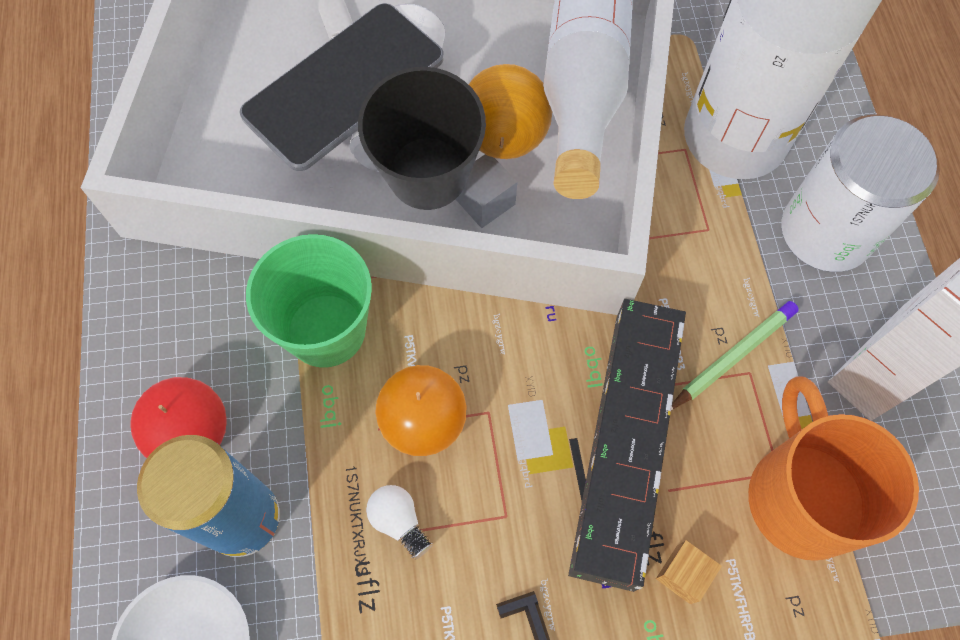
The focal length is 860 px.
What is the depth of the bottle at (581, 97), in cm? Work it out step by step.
Real size ≈ 5.3 cm
Edges: (546, 95), (622, 100)
Apparent size = √((622 - 546)² + (100 - 95)²) = 76 px
Distance = focal length · real size / apparent size = 860 · 5.3 / 76 = 60.0 cm
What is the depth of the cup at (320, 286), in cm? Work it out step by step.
Real size ≈ 8.9 cm
Edges: (281, 345), (348, 246)
Apparent size = √((348 - 281)² + (345 - 246)²) = 120 px
Distance = focal length · real size / apparent size = 860 · 8.9 / 120 = 63.8 cm
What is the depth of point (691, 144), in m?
0.706
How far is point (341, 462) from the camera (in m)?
0.613
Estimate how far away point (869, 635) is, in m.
0.572
